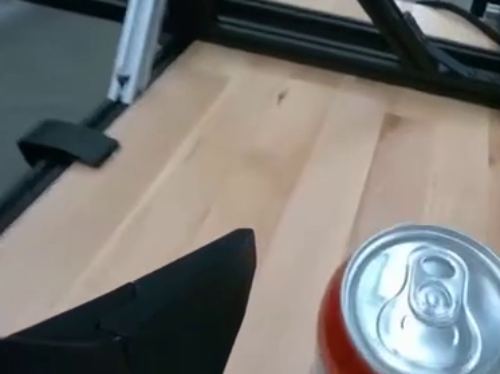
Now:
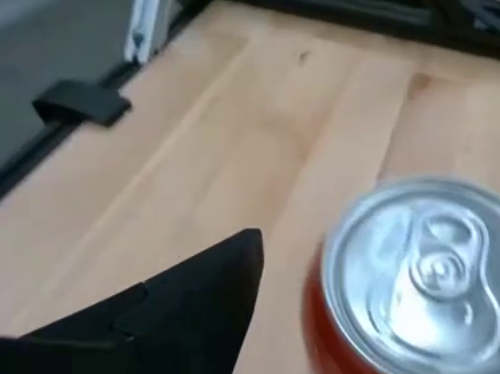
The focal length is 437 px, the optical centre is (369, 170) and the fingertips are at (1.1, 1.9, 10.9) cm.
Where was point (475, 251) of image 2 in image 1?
[458, 285]
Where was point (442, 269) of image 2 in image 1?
[433, 299]
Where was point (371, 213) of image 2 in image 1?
[375, 253]
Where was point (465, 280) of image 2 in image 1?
[452, 309]
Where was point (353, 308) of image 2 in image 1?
[366, 331]
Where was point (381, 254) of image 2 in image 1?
[385, 286]
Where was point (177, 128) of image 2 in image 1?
[166, 167]
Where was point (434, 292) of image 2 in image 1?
[429, 318]
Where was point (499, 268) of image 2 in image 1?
[477, 299]
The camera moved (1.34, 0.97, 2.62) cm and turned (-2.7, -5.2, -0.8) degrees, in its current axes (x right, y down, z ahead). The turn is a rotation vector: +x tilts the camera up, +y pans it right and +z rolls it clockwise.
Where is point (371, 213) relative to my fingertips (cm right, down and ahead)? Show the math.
Same point in image 1: (375, 253)
Lens distortion: small
Without the rotation = (375, 253) rotated by (2.7, 5.2, 0.8) degrees = (414, 233)
Disparity in x = 414 - 371 = 43 px
Pixels from centre = 414 - 369 = 45 px
Depth = (focal length * move right - pixels from centre * move ahead) / disparity = (437 * 1.34 - 45 * 2.62) / 43 = (585.58 - 117.9) / 43 = 467.68 / 43 = 10.9 cm
Right of the camera = (x - centre x) * depth / focal length = (371 - 369) * 10.9 / 437 = 0.0 cm
Down from the camera = (y - centre y) * depth / focal length = (213 - 170) * 10.9 / 437 = 1.1 cm
Offset = (right, down, depth) - fingertips = (0.0, 1.1, 10.9) - (1.1, 1.9, 10.9) = (-1.1, -0.8, 0.0) cm
Between the fingers? yes
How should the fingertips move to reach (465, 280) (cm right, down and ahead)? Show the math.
Same point in image 1: (452, 309)
Lens distortion: small
Without the rotation = (452, 309) rotated by (2.7, 5.2, 0.8) degrees = (491, 291)
Disparity in x = 491 - 465 = 26 px
Pixels from centre = 491 - 369 = 122 px
Depth = (focal length * move right - pixels from centre * move ahead) / disparity = (437 * 1.34 - 122 * 2.62) / 26 = (585.58 - 319.64) / 26 = 265.94 / 26 = 10.2 cm
Right of the camera = (x - centre x) * depth / focal length = (465 - 369) * 10.2 / 437 = 2.2 cm
Down from the camera = (y - centre y) * depth / focal length = (280 - 170) * 10.2 / 437 = 2.6 cm
Offset = (right, down, depth) - fingertips = (2.2, 2.6, 10.2) - (1.1, 1.9, 10.9) = (1.1, 0.7, -0.7) cm
Between the fingers? yes
